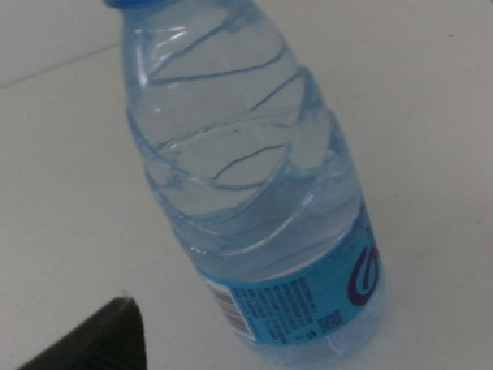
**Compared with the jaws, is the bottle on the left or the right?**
Left

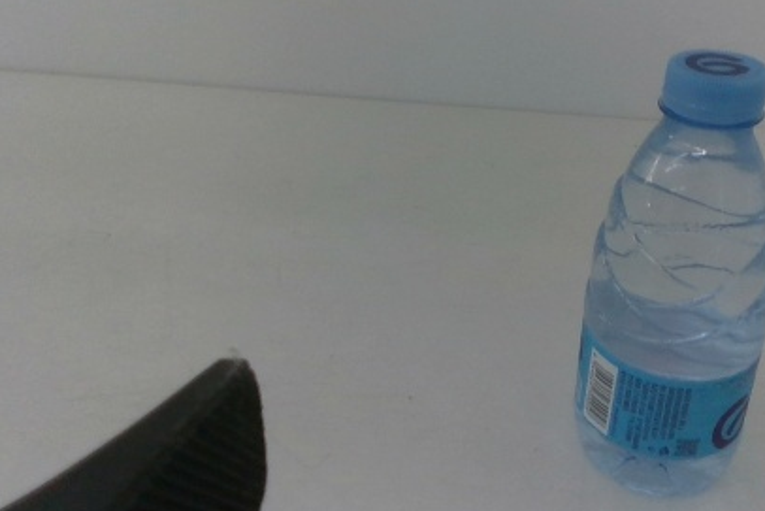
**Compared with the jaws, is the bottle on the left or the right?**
Right

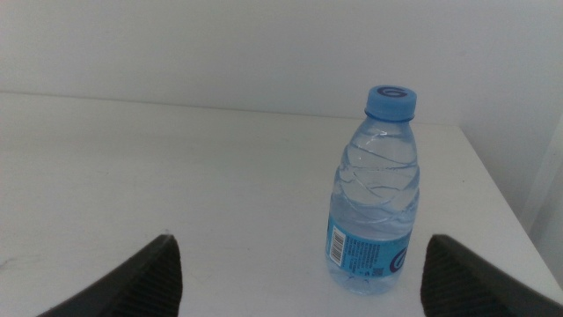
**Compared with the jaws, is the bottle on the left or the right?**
Right

